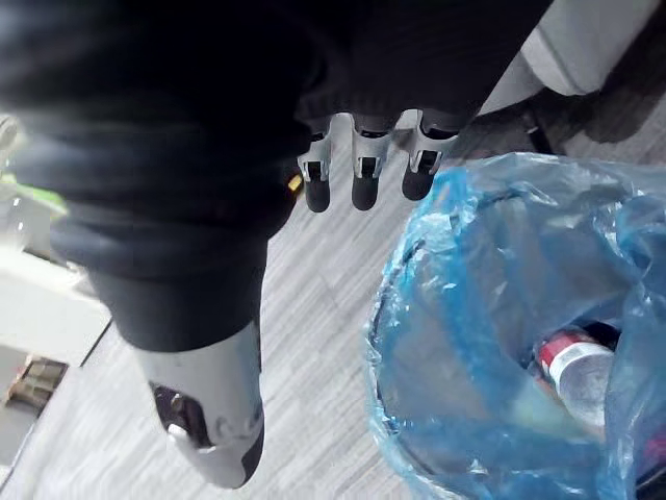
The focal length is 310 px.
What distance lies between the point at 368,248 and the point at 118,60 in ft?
2.526

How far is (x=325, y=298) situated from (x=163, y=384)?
754mm

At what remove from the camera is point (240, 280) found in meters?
0.060

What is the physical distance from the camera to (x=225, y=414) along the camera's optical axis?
0.239ft

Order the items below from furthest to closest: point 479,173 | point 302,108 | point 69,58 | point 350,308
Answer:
point 350,308
point 479,173
point 302,108
point 69,58

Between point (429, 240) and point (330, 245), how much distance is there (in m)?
0.666

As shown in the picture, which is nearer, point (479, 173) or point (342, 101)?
point (342, 101)

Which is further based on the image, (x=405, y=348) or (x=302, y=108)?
(x=405, y=348)

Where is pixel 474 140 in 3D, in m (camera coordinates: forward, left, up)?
(0.712, -0.343, 0.276)

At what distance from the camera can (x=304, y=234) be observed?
108.9 cm

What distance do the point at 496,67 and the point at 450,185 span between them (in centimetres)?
19.4

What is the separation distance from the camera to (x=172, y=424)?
0.240ft

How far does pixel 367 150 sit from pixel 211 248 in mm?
120

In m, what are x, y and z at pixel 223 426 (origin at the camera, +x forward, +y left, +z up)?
(0.074, 0.023, -0.039)

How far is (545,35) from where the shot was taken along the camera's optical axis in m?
0.321

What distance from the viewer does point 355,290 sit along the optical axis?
2.468 ft

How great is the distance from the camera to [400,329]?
10.89 inches

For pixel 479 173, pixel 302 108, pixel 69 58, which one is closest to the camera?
pixel 69 58

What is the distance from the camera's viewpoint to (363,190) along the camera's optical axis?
192 millimetres

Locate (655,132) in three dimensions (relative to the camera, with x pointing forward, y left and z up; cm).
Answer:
(43.0, -46.9, 18.2)

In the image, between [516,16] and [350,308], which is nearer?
[516,16]

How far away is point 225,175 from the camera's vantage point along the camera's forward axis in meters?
0.048

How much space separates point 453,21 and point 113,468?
163.0 centimetres
